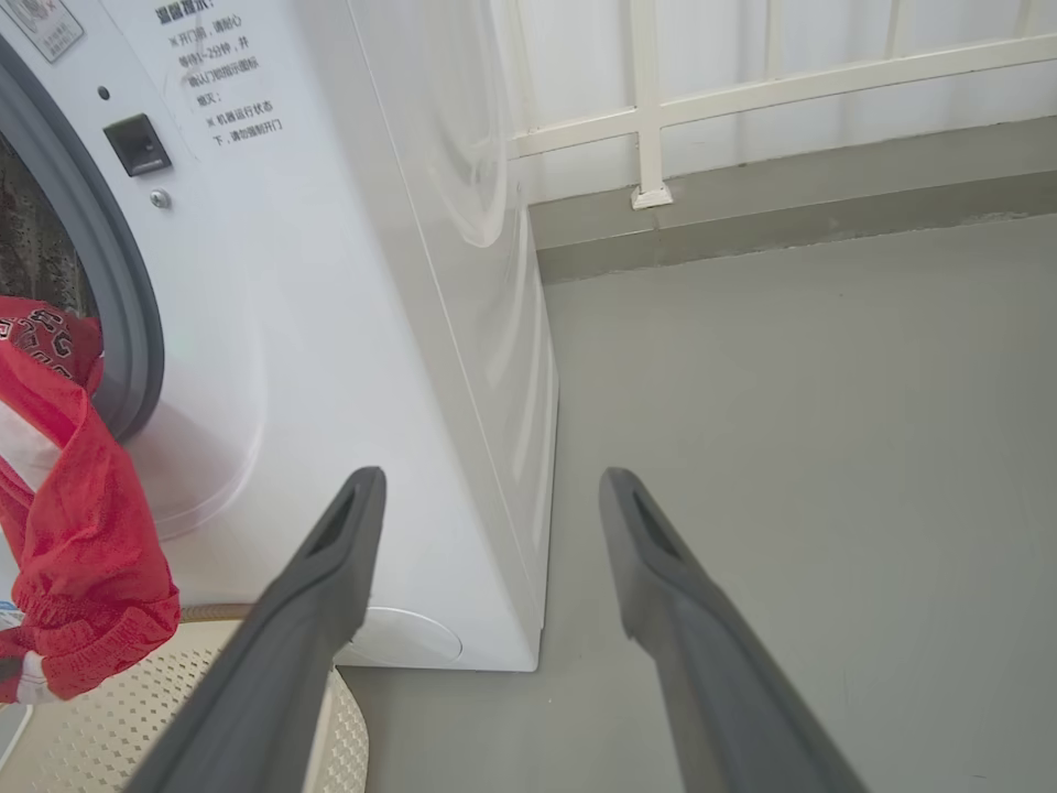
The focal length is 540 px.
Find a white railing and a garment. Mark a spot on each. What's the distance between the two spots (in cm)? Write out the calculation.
White railing: at (652, 100), depth ≈ 85.3 cm
Garment: at (57, 517), depth ≈ 29.2 cm
Difference across the image ≈ 74.6 cm
Depth difference = 85.3 − 29.2 = 56.1 cm
Distance = √(difference across the image² + depth difference²) = √(74.6² + 56.1²) = 93.3 cm
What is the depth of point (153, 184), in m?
0.230
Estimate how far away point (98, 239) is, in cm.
24.8
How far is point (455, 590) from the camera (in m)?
0.360
